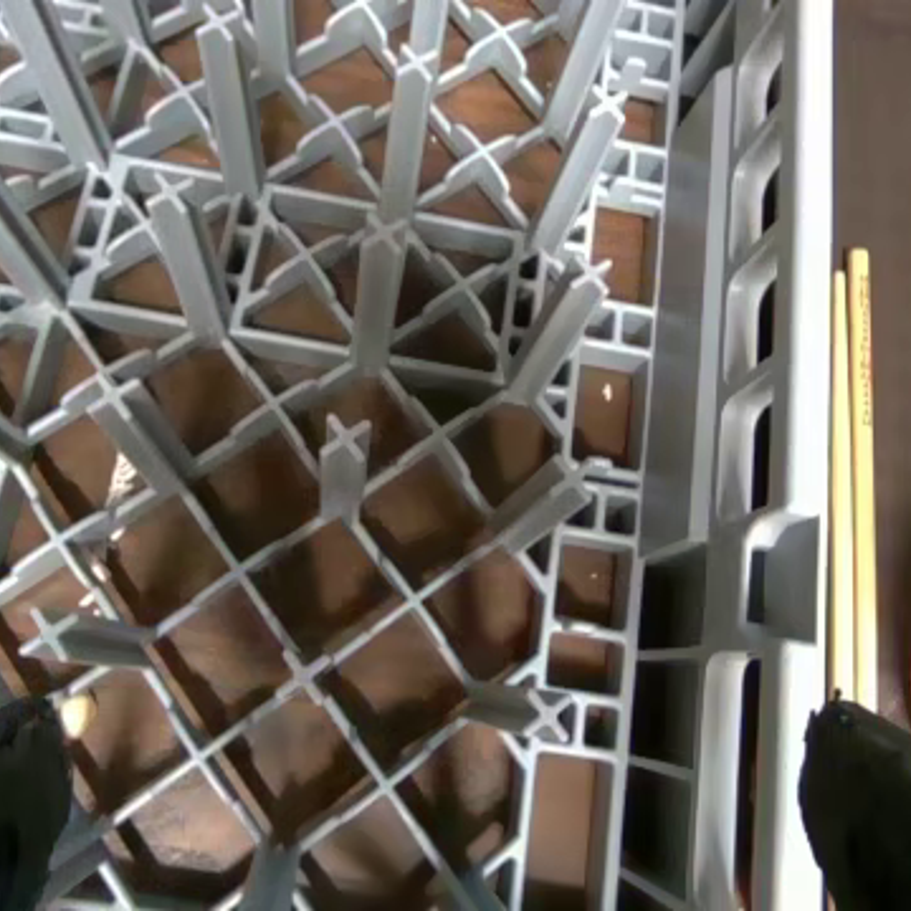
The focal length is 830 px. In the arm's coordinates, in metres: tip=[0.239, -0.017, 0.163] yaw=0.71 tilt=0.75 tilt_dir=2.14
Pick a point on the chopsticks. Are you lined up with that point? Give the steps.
Chopsticks: at (851, 482)
Spot straight below the gripper: (355, 717)
Gap right in the image ≈ 0.173 m
Gap up in the image ≈ 0.080 m
Image right, in the arm's axes = (cos(yaw), sin(yaw)) = (cos(0.71), sin(0.71)) = (0.758, 0.652)
Image up, in the arm's axes = (-sin(yaw), cos(yaw)) = (-0.652, 0.758)
Move = gap right · image right + gap up · image up = 0.173 · (0.758, 0.652) + 0.080 · (-0.652, 0.758) = (0.079, 0.173) m
Goal = tip + move = (0.239, -0.017) + (0.079, 0.173) = (0.318, 0.156) m
Length of the move = √(0.079² + 0.173²) = 0.190 m
Lined up (within 0.02 m)? 0.190 ≥ 0.02, so no
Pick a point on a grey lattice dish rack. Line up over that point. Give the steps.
Grey lattice dish rack: at (249, 456)
Spot straight below the gripper: (355, 717)
Gap right in the image ≈ -0.038 m
Gap up in the image ≈ 0.084 m
Image right, in the arm's axes = (cos(yaw), sin(yaw)) = (cos(0.71), sin(0.71)) = (0.758, 0.652)
Image up, in the arm's axes = (-sin(yaw), cos(yaw)) = (-0.652, 0.758)
Move = gap right · image right + gap up · image up = -0.038 · (0.758, 0.652) + 0.084 · (-0.652, 0.758) = (-0.084, 0.039) m
Goal = tip + move = (0.239, -0.017) + (-0.084, 0.039) = (0.155, 0.022) m
Length of the move = √((-0.084)² + 0.039²) = 0.093 m
Lined up already (within 0.02 m)? 0.093 ≥ 0.02, so no
